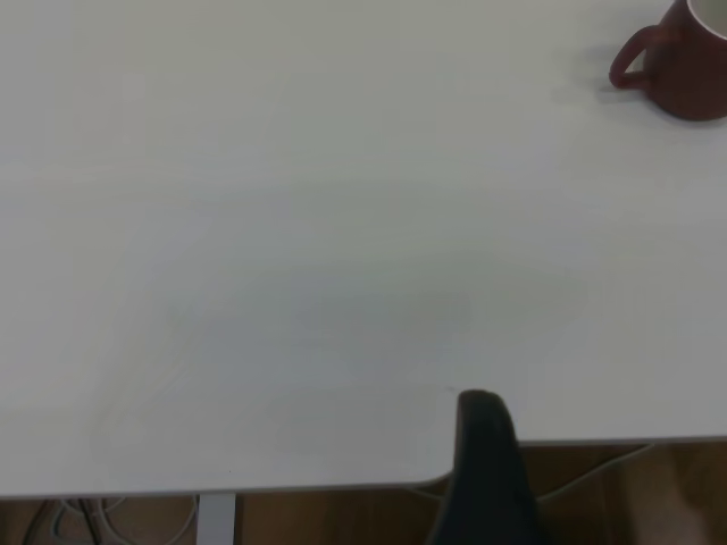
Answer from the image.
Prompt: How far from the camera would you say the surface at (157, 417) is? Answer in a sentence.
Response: Measured from the camera, the surface at (157, 417) is 46.9 cm away.

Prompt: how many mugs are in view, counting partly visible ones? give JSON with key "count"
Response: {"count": 1}

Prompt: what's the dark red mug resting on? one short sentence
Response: The dark red mug is on the white table.

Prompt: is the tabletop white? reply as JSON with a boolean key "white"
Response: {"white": true}

